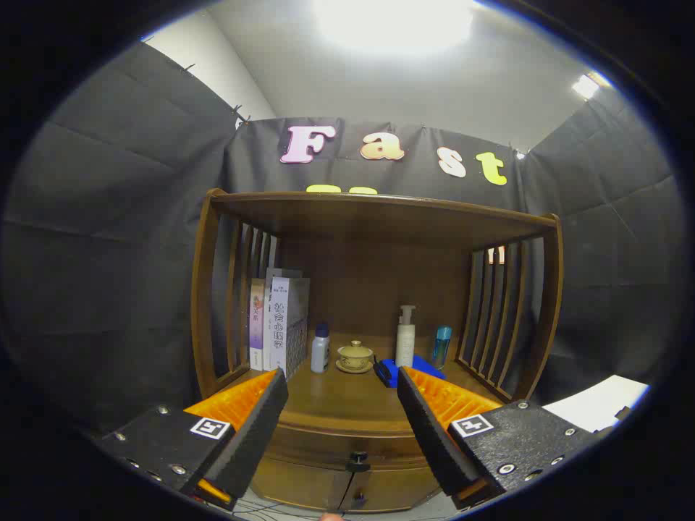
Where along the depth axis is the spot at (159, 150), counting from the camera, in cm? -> 68.1 cm
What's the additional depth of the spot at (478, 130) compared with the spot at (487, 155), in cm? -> 85.7 cm
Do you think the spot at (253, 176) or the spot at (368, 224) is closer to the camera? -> The spot at (368, 224)
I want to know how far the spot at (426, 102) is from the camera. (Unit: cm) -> 209.9 cm
